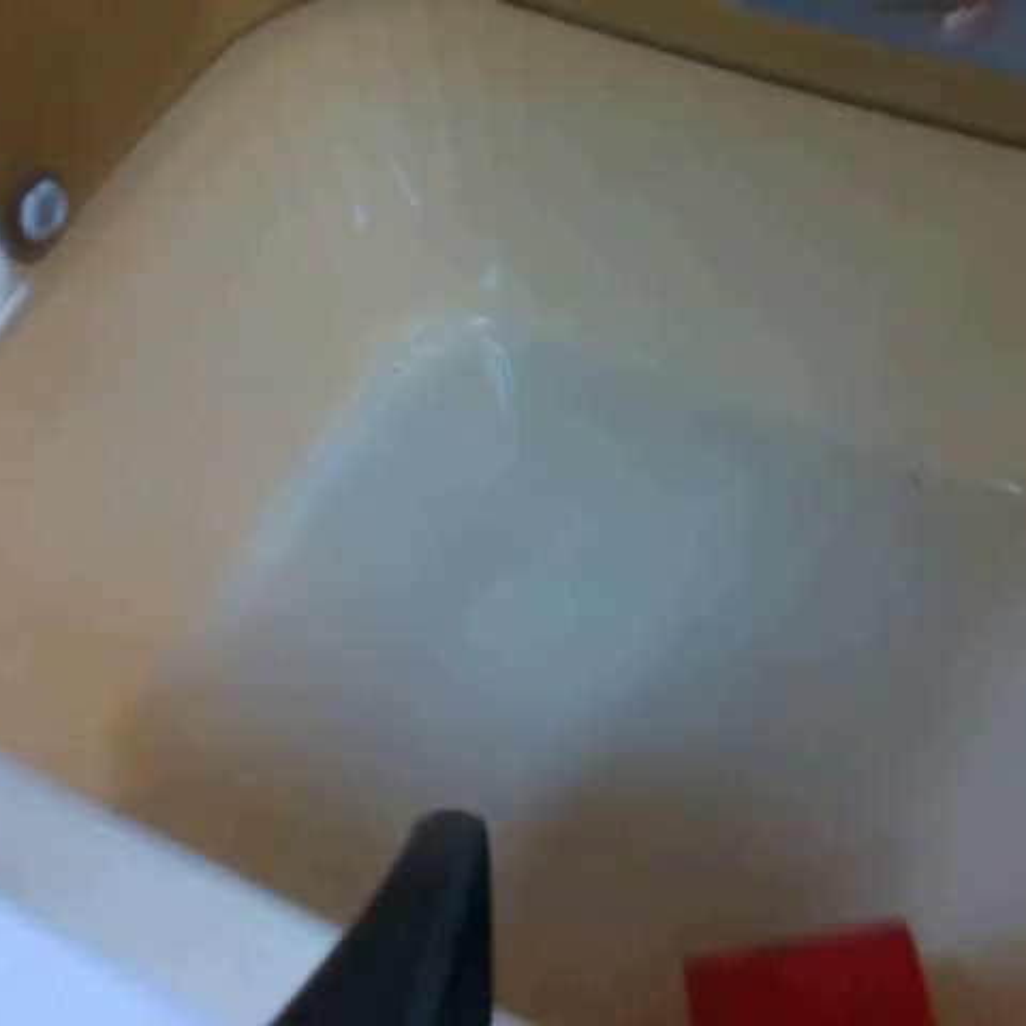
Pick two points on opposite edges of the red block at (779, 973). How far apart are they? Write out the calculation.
Actual span ≈ 5.7 cm
Endpoints: (685, 973), (922, 973)
Span in pixels = 922 - 685 = 237 px
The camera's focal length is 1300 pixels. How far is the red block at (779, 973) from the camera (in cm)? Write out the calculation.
Distance from the camera = focal length × actual span / span in pixels = 1300 × 5.7 / 237 = 31.3 cm
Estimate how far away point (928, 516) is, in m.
0.40
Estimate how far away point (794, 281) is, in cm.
37.5
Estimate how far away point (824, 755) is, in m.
0.37
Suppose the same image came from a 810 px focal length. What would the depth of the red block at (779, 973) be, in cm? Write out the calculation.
Distance from the camera = focal length × actual span / span in pixels = 810 × 5.7 / 237 = 19.5 cm
